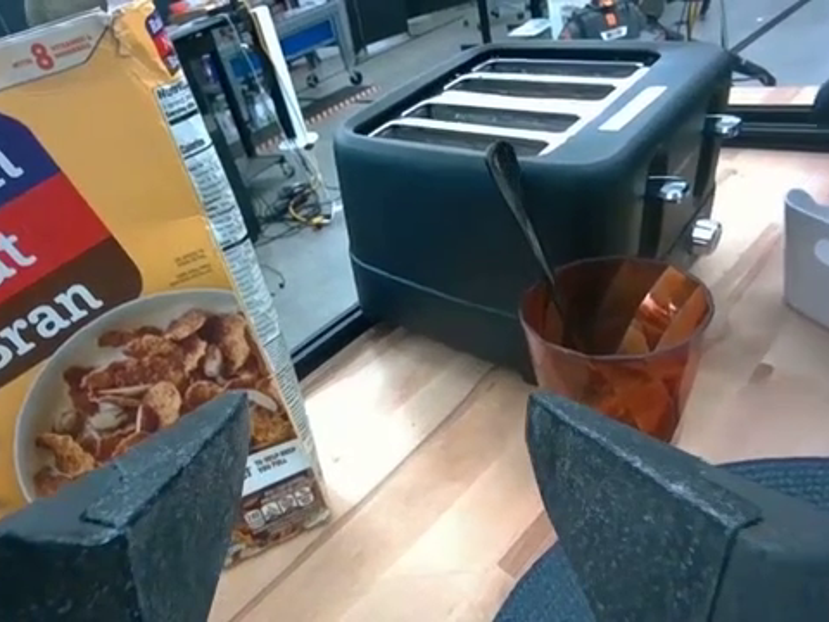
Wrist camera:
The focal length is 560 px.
<question>how far is the dark spoon @ (515, 206) off the gripper centerline, left or right? Round it.</question>
<answer>9 cm right</answer>
<question>How far ahead, along the approach direction, is the dark spoon @ (515, 206) from the gripper fingers? Round it.</question>
<answer>21 cm</answer>
